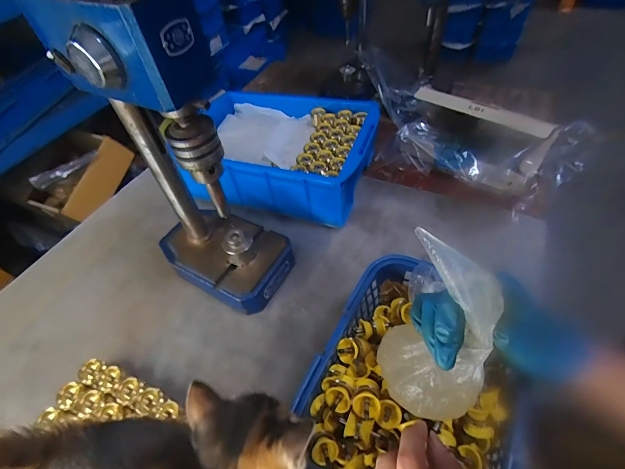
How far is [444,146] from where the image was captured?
0.59 meters

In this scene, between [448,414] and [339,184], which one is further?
[339,184]

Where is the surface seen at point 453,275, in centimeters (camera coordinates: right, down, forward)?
(9.8, 2.9, 23.1)

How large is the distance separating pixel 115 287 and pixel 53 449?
33.1 centimetres

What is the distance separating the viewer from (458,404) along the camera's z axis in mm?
260

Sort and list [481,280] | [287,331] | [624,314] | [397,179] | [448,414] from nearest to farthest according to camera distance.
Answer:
[481,280]
[448,414]
[287,331]
[397,179]
[624,314]

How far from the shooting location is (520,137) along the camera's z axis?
0.54m

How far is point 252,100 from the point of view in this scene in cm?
69.7

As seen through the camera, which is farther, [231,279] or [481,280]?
[231,279]

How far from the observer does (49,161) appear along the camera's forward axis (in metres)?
1.21

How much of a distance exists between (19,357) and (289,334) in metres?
0.39

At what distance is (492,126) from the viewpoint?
20.95 inches

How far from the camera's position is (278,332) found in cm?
46.0

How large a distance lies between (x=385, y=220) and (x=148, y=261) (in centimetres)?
40.8

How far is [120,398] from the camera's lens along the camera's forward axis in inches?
15.79

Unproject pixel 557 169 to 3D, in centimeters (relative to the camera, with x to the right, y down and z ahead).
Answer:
(42.6, -11.3, 57.6)

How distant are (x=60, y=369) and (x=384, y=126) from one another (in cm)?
70.5

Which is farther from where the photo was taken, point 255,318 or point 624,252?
point 624,252

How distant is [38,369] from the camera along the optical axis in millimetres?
457

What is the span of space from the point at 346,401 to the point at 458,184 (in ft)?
1.45

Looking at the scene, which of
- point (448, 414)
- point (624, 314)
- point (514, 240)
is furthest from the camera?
point (624, 314)

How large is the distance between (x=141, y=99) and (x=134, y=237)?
0.38m

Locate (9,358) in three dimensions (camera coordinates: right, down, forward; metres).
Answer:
(-0.429, 0.176, 0.469)
